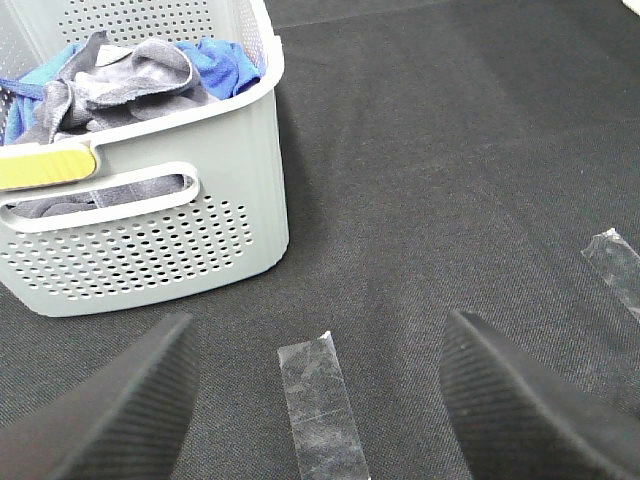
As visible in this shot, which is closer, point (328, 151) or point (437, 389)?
point (437, 389)

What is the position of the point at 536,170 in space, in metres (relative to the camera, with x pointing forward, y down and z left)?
(0.501, -0.048, -0.220)

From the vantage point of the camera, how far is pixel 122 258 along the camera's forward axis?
0.361 metres

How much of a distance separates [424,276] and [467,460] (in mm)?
324

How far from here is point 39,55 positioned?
1.842 ft

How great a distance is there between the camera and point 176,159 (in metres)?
0.305

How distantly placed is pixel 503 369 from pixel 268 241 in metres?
0.325

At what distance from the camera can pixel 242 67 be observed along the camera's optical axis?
51.7 centimetres

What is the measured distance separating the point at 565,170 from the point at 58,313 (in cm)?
48.5

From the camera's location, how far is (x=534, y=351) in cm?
37.6

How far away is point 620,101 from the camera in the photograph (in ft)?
1.859

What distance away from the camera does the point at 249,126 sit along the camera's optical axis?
0.311 metres

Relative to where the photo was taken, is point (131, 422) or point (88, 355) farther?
point (88, 355)

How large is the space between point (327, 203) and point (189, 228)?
168 mm

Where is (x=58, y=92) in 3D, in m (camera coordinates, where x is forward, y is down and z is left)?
(0.423, -0.106, 0.221)

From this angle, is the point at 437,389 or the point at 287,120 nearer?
the point at 437,389

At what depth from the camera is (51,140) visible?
1.349 feet

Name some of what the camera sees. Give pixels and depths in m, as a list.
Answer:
- grey-lavender towel (125,80): 0.438 m
- bright blue cloth (223,63): 0.503 m
- yellow tag (44,165): 0.280 m
- grey perforated basket (179,246): 0.367 m
